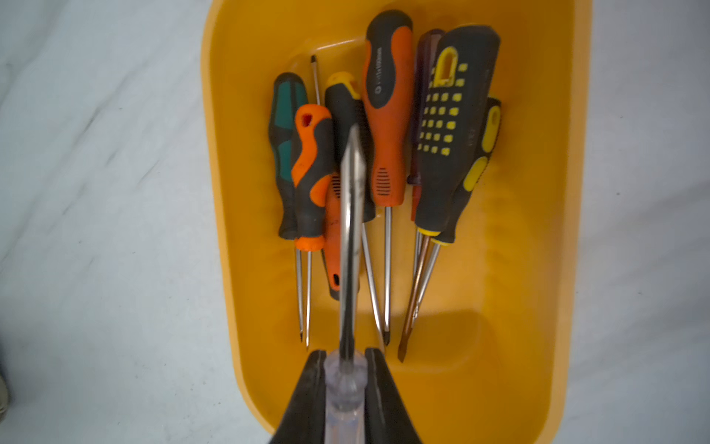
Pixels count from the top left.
Camera distance of the point at <609, 386> (m)?

0.153 m.

From where this photo was taken, how far away is the point at <417, 53> (m)?

0.150 m.

The point at <306, 239> — depth (m)?

0.163 m.

What's the distance from my viewpoint to the point at <280, 167> (m)?

0.168 m.

Tell me the distance from the viewpoint to the point at <625, 20>. Measure in m.

0.149 m.

